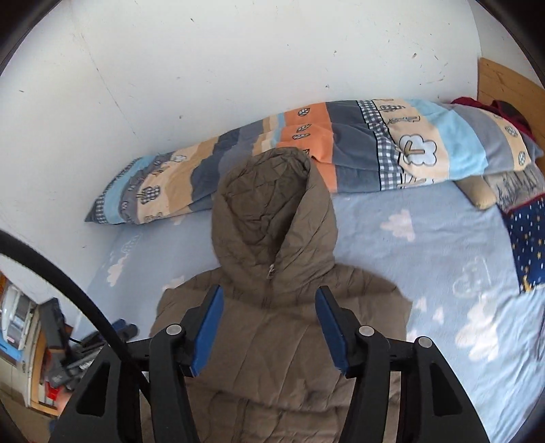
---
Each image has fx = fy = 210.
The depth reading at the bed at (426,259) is 13.3 in.
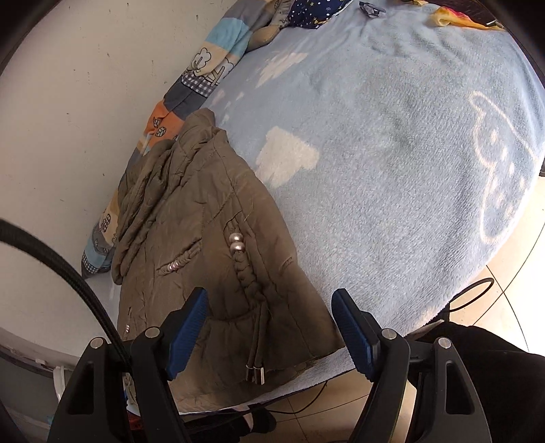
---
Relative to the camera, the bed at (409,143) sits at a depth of 4.9 in.
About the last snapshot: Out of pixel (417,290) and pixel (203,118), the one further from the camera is pixel (203,118).
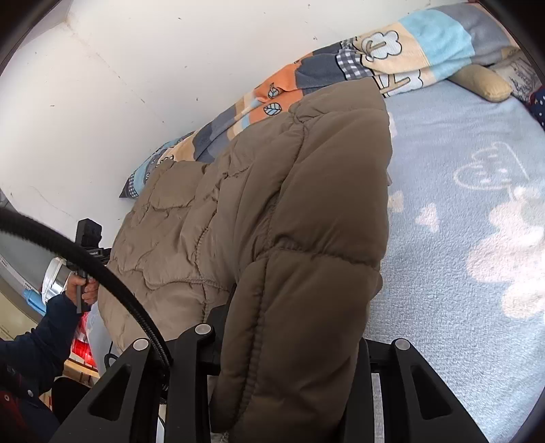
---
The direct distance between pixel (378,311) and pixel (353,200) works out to 4.8 in.
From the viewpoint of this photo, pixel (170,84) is 34.9 in away.
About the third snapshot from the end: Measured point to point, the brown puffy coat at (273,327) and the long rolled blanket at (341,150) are 17.3 in apart.
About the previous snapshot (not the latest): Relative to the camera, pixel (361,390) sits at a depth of 13.8 in.
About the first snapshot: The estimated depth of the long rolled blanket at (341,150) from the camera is 19.0 in.
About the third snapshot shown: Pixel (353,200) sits 2.9 in from the camera.
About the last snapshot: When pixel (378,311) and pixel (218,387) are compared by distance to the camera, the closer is pixel (218,387).
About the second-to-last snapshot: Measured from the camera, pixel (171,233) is 10.7 in away.
